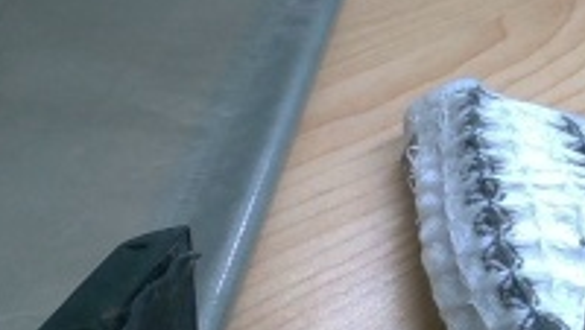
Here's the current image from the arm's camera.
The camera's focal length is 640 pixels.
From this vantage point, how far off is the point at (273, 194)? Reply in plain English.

It's 206 mm away.

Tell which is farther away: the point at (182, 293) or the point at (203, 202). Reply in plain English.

The point at (203, 202) is the farther one.

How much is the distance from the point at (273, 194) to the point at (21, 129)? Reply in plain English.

Close to 89 mm.

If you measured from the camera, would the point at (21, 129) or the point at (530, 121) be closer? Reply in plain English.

I'd say the point at (530, 121).

